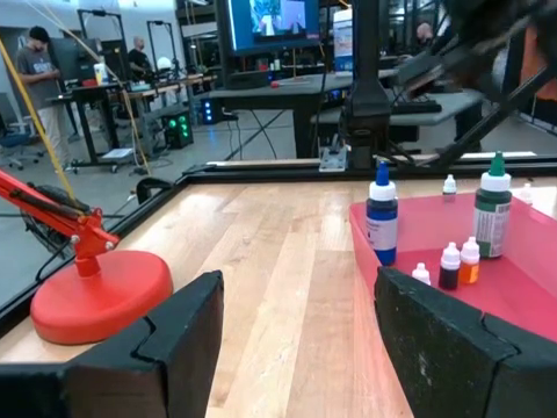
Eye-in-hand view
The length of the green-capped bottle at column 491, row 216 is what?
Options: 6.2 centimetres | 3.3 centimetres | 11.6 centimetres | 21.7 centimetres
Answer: 11.6 centimetres
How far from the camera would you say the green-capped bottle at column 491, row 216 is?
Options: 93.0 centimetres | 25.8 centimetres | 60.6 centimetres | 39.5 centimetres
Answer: 39.5 centimetres
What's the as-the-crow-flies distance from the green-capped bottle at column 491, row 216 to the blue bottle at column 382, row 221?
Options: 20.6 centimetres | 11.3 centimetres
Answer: 11.3 centimetres
